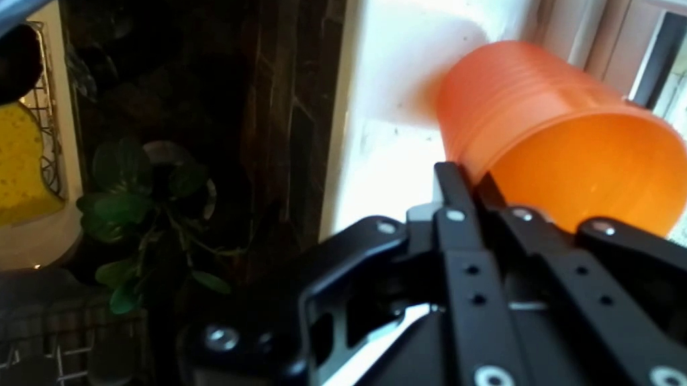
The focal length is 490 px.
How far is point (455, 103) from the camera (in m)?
0.192
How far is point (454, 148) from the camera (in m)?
0.175
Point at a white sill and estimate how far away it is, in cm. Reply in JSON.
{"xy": [399, 152], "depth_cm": 23.1}
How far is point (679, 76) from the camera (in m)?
0.244
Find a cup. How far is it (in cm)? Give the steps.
Pixel: (506, 80)
Endpoints: (439, 77), (682, 213)
Apparent size = sqrt((682 - 439)^2 + (213 - 77)^2) = 278 px
True size: about 10.7 cm
Distance = focal length * true size / apparent size = 490 * 10.7 / 278 = 18.9 cm
